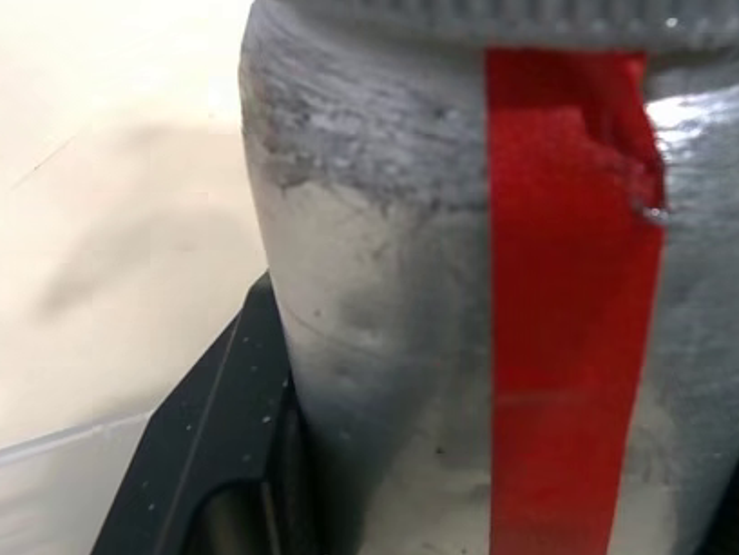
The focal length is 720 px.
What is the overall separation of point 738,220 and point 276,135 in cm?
3.7

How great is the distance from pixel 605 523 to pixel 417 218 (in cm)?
3.0

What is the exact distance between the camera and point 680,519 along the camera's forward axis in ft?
0.20

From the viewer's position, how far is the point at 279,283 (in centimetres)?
6.1

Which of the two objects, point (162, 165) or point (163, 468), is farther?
point (162, 165)

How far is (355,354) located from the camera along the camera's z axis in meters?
0.06

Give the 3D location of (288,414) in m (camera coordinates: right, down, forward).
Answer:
(-0.007, 0.012, 0.066)

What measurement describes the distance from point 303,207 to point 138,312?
232 millimetres

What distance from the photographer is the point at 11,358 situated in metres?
0.26

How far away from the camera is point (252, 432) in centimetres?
6.4

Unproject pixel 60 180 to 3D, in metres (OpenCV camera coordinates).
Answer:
(-0.145, -0.046, 0.348)

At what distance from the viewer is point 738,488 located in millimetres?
63

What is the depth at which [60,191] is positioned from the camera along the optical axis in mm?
341

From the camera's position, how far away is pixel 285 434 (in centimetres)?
6.4

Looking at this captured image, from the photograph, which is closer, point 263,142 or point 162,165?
point 263,142

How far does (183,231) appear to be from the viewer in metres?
0.31

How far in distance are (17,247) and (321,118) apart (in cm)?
29.0

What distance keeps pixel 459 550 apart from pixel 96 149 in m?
0.35

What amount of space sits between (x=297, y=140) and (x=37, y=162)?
34.6 cm

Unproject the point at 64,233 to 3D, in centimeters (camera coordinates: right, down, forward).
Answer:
(-12.9, -1.9, 31.4)
